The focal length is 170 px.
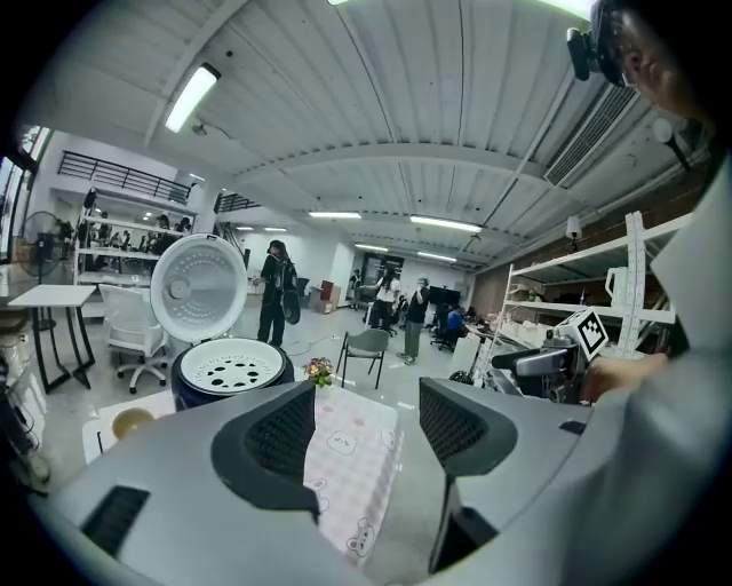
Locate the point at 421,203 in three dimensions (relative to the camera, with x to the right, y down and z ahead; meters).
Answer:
(1.111, -1.837, 3.048)

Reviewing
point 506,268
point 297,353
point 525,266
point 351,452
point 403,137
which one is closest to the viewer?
point 351,452

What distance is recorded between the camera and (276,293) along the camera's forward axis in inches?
87.03

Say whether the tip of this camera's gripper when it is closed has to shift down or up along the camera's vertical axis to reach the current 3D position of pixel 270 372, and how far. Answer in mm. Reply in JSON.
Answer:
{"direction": "down", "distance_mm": 127}

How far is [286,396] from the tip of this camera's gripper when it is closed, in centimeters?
5.9

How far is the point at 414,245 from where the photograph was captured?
4899 mm

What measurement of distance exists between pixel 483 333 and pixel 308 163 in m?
4.299

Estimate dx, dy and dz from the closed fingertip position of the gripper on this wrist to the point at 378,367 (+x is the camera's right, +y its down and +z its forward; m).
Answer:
(0.203, 1.038, 2.455)

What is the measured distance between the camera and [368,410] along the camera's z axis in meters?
0.575

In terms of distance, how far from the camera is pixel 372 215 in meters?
3.975

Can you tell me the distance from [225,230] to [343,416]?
5.471 meters

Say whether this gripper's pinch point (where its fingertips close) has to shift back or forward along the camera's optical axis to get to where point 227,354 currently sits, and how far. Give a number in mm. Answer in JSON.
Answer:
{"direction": "forward", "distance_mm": 269}

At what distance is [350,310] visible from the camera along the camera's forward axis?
18.148 ft

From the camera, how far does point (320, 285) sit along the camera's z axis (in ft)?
16.211

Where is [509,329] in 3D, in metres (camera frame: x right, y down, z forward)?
(1.964, 0.429, 1.930)

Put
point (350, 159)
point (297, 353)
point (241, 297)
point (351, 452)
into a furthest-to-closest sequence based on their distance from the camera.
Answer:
point (297, 353) → point (350, 159) → point (241, 297) → point (351, 452)

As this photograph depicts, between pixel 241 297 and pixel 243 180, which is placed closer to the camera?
pixel 241 297

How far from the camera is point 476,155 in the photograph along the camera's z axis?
1.376m

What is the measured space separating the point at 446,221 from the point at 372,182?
1.463 meters

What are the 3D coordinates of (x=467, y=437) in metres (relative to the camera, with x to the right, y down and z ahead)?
(0.038, 0.052, 0.048)

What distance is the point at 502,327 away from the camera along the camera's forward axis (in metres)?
2.139

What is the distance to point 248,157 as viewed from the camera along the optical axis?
83.61 inches

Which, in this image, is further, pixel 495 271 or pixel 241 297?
pixel 495 271

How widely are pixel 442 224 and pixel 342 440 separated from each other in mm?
3336

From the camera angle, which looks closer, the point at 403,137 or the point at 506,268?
the point at 403,137

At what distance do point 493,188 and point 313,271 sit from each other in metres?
4.558

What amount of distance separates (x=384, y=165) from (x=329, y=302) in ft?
12.289
